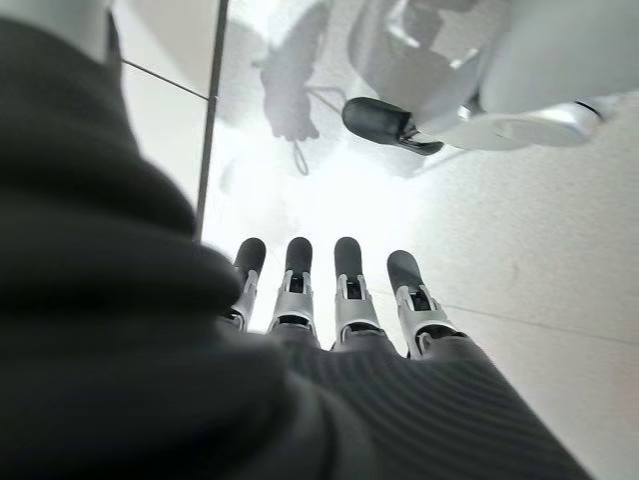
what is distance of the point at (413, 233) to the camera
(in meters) approximately 0.559m
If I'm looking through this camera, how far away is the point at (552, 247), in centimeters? approximately 53.4cm
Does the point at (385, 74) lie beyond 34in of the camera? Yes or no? no
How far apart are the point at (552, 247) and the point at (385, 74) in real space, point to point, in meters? approximately 0.428m
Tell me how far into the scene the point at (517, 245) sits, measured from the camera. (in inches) approximately 21.3in
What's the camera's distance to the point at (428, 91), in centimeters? approximately 50.0cm
